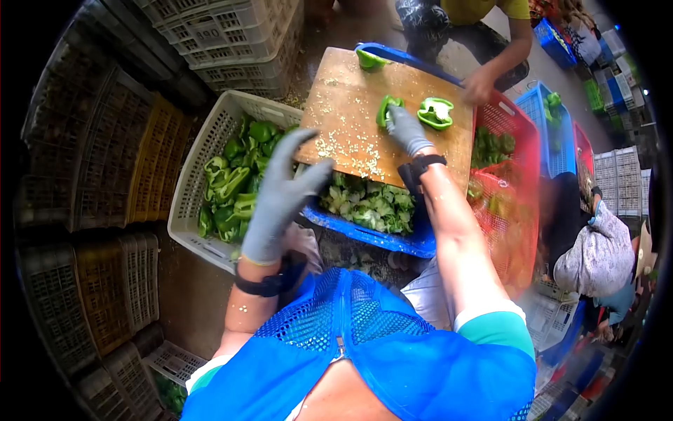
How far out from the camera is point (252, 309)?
9.96 inches

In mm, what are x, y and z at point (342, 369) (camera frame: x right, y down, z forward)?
(4, 183, 185)

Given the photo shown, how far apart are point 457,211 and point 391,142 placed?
0.895ft

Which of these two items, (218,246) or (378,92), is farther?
(218,246)

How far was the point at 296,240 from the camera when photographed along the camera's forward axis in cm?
35.9

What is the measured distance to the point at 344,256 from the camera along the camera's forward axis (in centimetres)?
78.4

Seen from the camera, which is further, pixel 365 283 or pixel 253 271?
pixel 365 283

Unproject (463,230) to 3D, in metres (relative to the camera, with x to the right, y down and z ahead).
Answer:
(0.187, 0.040, 0.282)

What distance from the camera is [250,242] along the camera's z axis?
243 millimetres

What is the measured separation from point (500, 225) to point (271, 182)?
57.1cm

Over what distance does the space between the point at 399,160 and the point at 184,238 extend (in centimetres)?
64.1

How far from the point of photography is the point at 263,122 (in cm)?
62.7

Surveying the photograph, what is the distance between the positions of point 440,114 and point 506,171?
0.433 meters

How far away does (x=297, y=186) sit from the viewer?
0.236 metres

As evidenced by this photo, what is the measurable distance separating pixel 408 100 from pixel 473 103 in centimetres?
24.2

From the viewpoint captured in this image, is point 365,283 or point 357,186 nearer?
point 365,283

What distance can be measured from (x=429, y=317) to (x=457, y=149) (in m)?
0.433

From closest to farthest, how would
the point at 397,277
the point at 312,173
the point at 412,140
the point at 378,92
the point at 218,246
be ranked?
1. the point at 312,173
2. the point at 412,140
3. the point at 378,92
4. the point at 218,246
5. the point at 397,277

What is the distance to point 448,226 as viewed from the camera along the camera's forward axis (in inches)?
11.76

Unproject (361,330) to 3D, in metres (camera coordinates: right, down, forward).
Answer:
(0.030, 0.165, 0.244)

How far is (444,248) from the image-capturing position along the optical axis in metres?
0.295

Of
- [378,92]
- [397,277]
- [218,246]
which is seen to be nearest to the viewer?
[378,92]

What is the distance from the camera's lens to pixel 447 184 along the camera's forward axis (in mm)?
320
